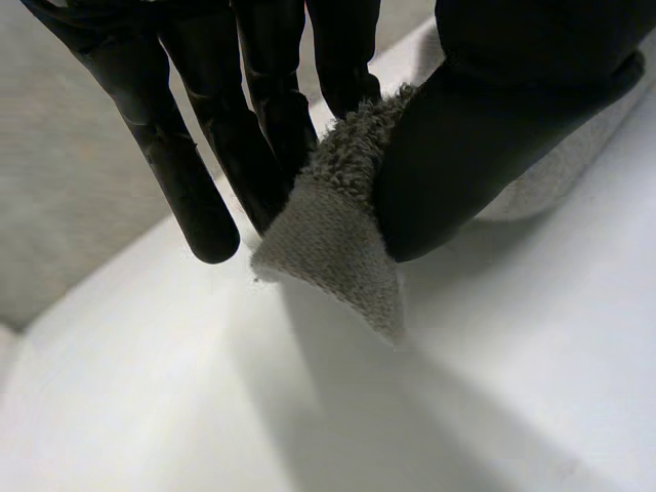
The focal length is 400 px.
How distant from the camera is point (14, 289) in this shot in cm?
59.1

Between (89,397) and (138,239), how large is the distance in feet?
1.174

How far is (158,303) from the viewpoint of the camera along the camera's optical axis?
40.5cm

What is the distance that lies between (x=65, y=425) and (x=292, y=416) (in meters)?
0.230

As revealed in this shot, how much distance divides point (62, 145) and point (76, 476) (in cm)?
47.5

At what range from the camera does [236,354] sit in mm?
275

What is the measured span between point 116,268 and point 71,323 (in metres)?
0.108

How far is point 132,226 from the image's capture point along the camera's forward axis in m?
0.641

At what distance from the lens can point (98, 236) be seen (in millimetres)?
622

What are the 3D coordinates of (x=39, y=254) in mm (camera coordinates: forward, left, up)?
(593, 431, -8)

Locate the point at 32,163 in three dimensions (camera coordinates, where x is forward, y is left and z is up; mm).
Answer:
(558, 416, 121)

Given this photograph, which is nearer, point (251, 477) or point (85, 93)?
point (251, 477)

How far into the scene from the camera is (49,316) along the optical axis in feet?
1.905

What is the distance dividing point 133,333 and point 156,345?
2.22 inches

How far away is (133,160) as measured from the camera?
2.019ft

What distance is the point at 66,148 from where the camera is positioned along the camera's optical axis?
570 mm

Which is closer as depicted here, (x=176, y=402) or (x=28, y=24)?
(x=176, y=402)

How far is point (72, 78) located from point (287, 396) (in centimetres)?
56.5

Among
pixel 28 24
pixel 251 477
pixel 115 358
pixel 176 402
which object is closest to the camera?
pixel 251 477

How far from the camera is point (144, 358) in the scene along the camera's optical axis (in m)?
0.337

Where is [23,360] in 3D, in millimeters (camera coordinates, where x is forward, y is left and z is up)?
(499, 383, -139)

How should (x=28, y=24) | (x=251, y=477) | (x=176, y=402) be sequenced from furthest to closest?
(x=28, y=24)
(x=176, y=402)
(x=251, y=477)

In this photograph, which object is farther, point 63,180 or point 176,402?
point 63,180
